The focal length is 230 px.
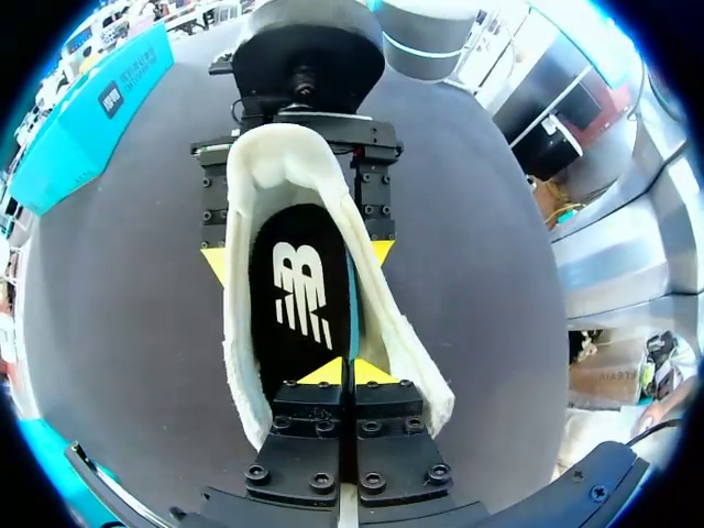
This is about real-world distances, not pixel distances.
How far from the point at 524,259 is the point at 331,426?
0.928 feet

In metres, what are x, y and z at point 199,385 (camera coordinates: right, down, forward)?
(-0.121, 0.094, 0.142)

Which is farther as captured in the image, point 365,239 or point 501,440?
point 501,440

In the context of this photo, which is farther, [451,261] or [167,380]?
[451,261]

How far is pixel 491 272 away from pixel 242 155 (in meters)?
0.24

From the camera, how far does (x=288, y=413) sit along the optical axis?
0.07 meters

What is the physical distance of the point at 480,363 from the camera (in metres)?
0.19

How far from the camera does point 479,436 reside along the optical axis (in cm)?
16.6

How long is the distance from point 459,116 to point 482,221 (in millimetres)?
200

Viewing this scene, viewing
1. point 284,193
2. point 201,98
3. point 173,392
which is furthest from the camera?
point 201,98

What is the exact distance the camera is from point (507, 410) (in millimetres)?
177

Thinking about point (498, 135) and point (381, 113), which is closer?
point (381, 113)

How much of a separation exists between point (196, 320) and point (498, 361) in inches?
11.18

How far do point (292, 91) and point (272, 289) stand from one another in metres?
0.11

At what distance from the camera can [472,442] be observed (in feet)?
0.53

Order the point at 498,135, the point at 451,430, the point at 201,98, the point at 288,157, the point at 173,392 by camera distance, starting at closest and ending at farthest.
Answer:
1. the point at 288,157
2. the point at 173,392
3. the point at 451,430
4. the point at 201,98
5. the point at 498,135

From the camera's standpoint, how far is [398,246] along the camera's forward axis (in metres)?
0.20

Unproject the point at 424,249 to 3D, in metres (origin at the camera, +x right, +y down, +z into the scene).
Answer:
(0.068, -0.019, 0.205)

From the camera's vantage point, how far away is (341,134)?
118mm

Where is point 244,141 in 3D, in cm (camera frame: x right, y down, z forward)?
(-3.9, -4.7, 7.0)

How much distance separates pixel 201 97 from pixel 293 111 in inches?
10.53

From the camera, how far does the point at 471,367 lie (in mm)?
183

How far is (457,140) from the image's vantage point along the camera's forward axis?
260 millimetres
